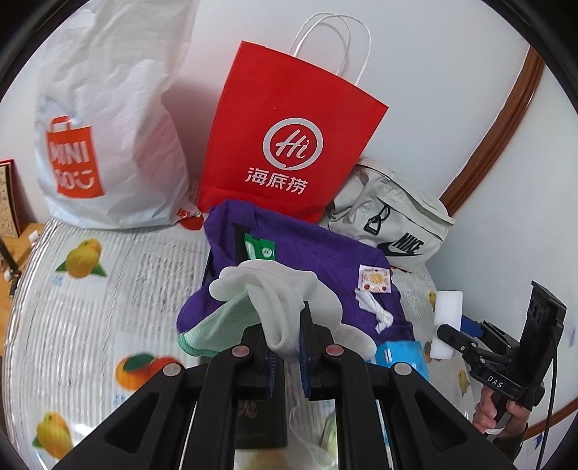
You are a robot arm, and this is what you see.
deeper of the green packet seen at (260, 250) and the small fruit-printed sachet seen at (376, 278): The small fruit-printed sachet
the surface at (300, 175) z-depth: 327 mm
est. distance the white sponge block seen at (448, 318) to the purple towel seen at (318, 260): 237 mm
